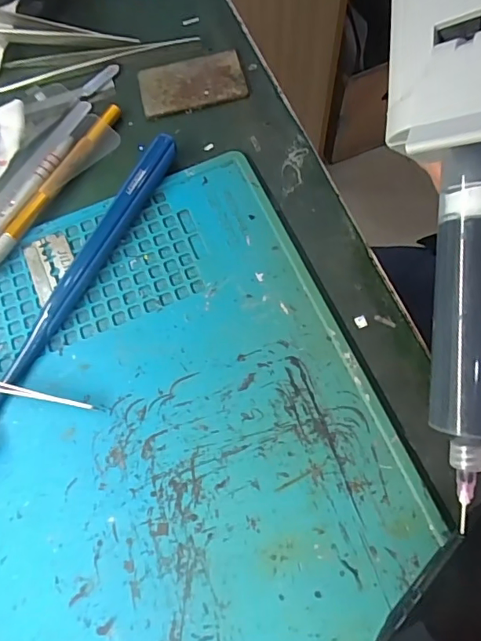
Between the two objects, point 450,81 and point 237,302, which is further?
point 237,302

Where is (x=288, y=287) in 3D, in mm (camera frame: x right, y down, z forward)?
(23, -16, 229)

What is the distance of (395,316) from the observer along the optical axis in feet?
0.732

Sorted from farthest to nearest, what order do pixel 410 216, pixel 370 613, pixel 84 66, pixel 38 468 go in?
pixel 410 216 → pixel 84 66 → pixel 38 468 → pixel 370 613

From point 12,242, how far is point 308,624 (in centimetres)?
21.2

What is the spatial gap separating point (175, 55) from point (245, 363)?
19.4 centimetres

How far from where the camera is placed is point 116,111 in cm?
26.7

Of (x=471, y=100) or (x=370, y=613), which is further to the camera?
(x=370, y=613)

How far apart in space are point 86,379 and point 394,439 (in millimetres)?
135

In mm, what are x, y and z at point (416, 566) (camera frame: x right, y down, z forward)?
(66, 92, 186)

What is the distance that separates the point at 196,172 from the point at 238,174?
0.073 feet

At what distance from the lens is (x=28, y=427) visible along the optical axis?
212 mm

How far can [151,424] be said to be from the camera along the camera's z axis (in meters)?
0.210

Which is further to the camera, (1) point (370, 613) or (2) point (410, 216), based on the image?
(2) point (410, 216)

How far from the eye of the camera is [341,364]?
0.704 feet

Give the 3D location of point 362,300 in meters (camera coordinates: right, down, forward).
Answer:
(0.057, -0.009, 0.227)

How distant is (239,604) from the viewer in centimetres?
18.5

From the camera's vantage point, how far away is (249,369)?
0.216 meters

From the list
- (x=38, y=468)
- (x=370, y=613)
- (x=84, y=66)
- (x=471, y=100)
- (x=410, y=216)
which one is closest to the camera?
(x=471, y=100)

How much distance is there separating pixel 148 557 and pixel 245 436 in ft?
0.195

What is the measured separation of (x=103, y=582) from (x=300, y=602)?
7.5cm

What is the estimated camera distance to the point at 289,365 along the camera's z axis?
8.50 inches

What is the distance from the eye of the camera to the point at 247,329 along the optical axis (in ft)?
0.732
